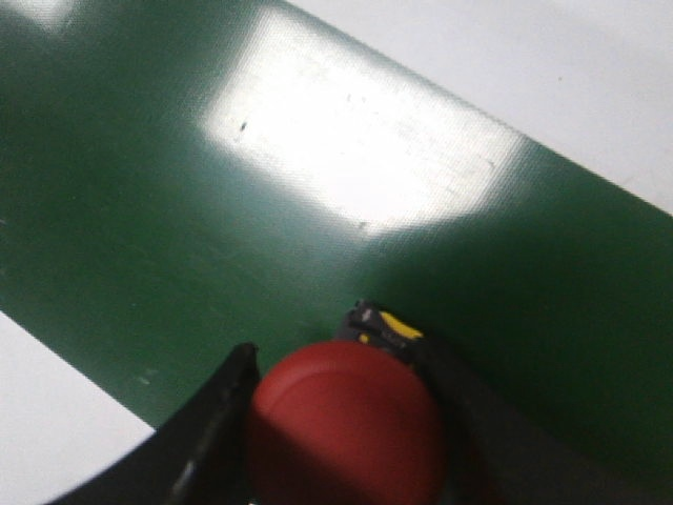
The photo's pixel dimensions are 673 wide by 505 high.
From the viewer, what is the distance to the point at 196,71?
0.596ft

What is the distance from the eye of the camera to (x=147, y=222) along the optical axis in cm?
18.3

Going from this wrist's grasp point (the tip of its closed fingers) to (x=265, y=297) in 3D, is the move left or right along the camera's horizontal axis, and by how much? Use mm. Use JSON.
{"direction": "left", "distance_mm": 26}

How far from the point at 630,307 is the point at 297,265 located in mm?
102

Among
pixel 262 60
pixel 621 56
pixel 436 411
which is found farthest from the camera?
pixel 621 56

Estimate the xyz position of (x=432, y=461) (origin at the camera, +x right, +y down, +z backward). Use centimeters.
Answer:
(1.7, 3.7, -8.7)

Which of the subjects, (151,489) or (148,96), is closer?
(151,489)

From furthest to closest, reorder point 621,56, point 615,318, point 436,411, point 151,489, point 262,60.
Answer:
point 621,56 → point 262,60 → point 615,318 → point 436,411 → point 151,489

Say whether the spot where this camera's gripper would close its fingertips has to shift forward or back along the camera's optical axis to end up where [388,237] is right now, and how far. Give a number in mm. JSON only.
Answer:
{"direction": "forward", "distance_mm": 51}

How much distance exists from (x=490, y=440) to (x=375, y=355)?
2.6 centimetres

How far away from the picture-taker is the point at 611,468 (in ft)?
0.51

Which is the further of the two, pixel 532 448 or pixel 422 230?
pixel 422 230

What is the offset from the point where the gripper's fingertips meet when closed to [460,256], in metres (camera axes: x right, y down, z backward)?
(0.037, -0.027, -0.046)

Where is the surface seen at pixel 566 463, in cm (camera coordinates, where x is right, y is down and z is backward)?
(3.1, 2.9, -6.9)

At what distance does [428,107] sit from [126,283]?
120mm

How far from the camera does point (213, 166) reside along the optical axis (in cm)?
17.9

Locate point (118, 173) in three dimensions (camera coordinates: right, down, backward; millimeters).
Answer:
(-77, -24, -186)

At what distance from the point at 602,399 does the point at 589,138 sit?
118 millimetres

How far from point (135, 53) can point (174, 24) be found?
17 millimetres

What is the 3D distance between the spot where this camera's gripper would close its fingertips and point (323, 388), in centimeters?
2.9

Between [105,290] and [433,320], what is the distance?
0.12m

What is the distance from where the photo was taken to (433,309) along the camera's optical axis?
164 millimetres

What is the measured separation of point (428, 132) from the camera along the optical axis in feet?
0.54

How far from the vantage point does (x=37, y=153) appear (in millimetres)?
192

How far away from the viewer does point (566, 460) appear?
0.228 feet

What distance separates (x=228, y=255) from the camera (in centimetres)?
17.7

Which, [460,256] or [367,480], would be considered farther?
[460,256]
